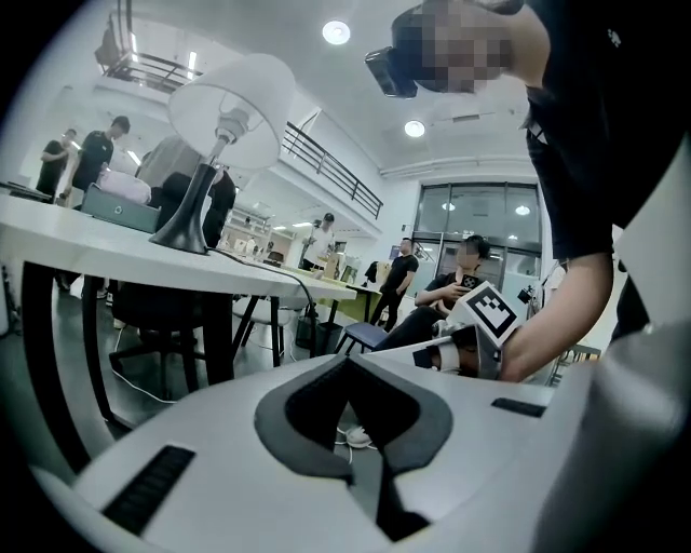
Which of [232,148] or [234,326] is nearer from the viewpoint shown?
[232,148]

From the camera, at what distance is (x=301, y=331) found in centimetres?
159.2

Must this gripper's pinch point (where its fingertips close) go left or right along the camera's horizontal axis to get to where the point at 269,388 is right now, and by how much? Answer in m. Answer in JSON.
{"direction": "left", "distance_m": 0.043}

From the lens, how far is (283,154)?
259.1cm

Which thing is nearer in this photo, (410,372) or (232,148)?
(410,372)

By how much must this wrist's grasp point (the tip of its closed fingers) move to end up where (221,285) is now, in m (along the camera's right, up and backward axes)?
(-0.105, 0.047, -0.001)

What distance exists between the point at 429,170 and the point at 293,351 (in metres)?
5.366

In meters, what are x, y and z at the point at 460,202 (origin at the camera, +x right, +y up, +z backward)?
(3.146, 2.039, -3.688)

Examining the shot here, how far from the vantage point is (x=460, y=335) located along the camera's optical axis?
13.6 centimetres

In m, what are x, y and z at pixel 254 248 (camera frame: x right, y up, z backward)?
(-1.754, 0.545, -2.899)

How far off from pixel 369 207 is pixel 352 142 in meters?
2.001

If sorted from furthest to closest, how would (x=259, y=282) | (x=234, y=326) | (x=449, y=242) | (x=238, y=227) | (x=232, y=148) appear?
1. (x=449, y=242)
2. (x=238, y=227)
3. (x=234, y=326)
4. (x=232, y=148)
5. (x=259, y=282)

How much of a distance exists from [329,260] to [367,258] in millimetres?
3517

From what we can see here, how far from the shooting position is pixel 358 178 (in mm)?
4225

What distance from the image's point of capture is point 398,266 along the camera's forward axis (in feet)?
7.697

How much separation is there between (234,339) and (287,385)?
95.1 centimetres

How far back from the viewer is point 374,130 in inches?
138.31

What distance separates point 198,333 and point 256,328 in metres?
0.622

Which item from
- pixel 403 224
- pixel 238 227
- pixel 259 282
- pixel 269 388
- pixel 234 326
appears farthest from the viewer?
pixel 403 224

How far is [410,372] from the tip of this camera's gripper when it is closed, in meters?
0.042

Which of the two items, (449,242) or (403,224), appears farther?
(403,224)

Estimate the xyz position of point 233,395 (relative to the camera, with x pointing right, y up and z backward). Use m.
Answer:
(-0.048, -0.051, -0.053)

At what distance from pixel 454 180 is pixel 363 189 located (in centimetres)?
264.0

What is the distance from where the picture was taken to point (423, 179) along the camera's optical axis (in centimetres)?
414.0

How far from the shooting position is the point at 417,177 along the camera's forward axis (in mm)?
4332

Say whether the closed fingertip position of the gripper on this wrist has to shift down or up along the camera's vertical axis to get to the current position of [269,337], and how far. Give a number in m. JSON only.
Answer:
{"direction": "down", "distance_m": 0.563}

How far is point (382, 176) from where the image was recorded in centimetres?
493.9
